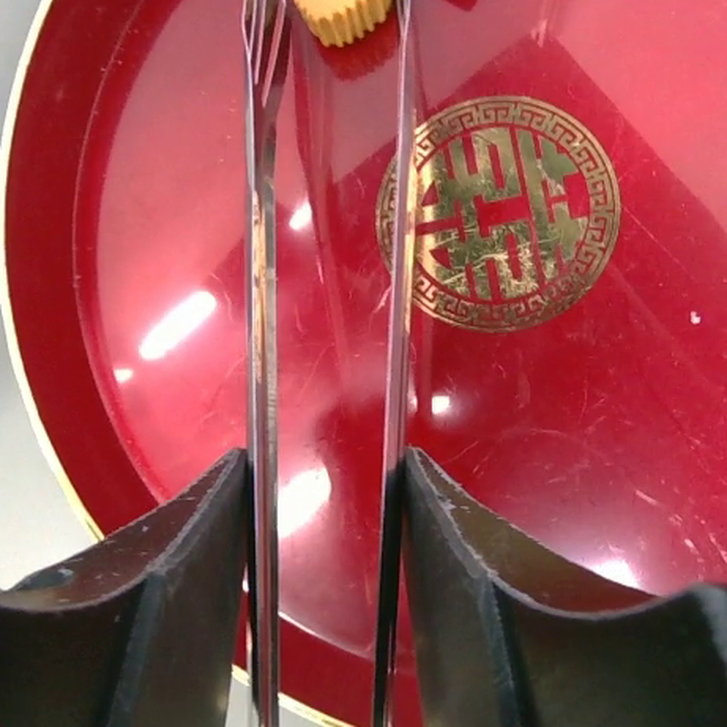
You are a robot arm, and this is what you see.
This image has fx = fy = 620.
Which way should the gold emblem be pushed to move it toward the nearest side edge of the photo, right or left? right
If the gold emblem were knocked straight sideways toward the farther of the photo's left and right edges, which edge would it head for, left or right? left
